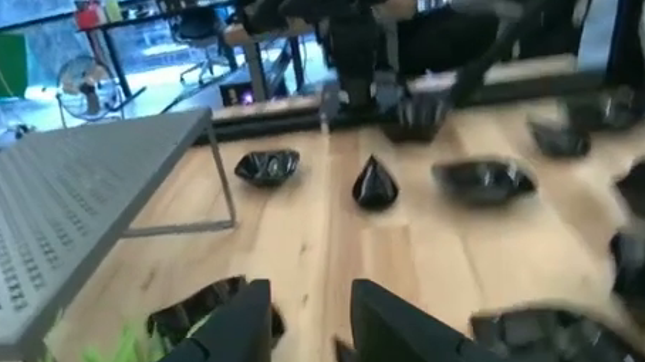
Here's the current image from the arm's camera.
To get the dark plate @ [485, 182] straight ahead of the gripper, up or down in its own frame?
down
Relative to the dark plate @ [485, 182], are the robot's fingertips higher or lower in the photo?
lower
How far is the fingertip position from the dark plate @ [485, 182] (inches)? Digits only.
16.1
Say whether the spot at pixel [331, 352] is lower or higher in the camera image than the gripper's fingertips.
lower
